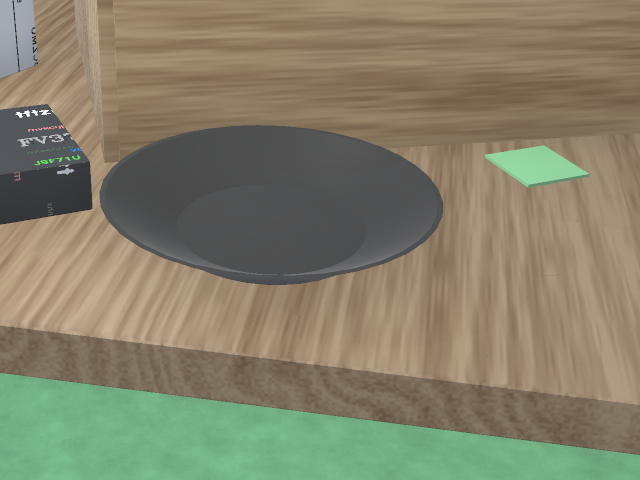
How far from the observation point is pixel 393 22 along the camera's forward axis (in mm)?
612

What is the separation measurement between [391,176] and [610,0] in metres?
0.20

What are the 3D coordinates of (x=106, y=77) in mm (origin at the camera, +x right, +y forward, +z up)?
(-122, 585, 93)

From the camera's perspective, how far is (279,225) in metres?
0.54

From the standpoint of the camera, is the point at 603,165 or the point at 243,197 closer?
the point at 243,197

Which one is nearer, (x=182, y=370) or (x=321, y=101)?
(x=182, y=370)

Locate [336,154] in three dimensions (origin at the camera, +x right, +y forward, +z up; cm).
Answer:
(1.0, 59.5, 5.0)

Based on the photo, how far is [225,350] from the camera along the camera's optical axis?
0.45 m

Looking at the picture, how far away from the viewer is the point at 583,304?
1.638 feet

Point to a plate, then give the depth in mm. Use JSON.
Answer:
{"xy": [271, 203], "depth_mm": 566}

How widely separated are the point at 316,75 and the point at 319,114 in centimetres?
2.5

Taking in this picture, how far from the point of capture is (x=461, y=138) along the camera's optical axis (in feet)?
2.18

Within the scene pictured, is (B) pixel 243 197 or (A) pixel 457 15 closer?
(B) pixel 243 197

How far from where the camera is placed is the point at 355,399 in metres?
0.45

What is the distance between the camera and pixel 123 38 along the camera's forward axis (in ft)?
1.88

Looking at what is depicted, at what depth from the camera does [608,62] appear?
666mm

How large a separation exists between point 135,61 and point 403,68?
163 millimetres
